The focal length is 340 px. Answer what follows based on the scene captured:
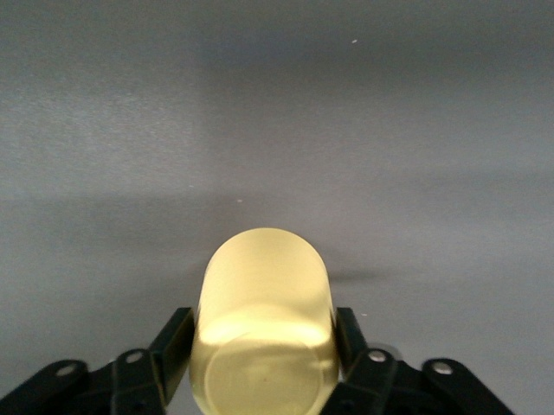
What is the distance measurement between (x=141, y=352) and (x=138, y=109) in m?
0.128

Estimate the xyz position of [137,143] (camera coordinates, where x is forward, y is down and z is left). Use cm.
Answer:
(18.5, -3.7, 7.9)

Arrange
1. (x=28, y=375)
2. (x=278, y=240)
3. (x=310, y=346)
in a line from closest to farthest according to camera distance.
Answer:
1. (x=310, y=346)
2. (x=278, y=240)
3. (x=28, y=375)

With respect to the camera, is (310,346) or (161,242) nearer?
(310,346)

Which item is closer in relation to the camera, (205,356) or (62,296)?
(205,356)

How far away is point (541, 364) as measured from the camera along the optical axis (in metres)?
0.218

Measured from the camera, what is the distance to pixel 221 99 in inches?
7.23

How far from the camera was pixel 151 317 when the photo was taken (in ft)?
0.660

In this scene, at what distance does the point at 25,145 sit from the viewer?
7.20 inches

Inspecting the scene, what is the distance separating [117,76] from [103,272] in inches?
4.39

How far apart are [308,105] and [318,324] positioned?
118 millimetres

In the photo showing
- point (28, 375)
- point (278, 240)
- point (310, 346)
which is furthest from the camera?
point (28, 375)

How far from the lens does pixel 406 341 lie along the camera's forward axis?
0.692 feet

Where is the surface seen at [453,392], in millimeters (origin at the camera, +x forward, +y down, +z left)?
(92, 51, -48)

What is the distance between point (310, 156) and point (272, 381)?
118 mm

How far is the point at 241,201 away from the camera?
19.3 cm

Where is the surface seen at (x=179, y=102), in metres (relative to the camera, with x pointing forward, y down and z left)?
(0.183, -0.058, 0.055)

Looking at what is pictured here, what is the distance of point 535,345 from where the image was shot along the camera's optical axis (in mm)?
215

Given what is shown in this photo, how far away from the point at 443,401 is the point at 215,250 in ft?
0.448

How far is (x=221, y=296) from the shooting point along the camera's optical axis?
13.5cm

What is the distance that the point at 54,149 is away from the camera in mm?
184

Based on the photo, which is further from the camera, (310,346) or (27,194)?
(27,194)

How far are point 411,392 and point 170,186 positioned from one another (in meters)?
0.151
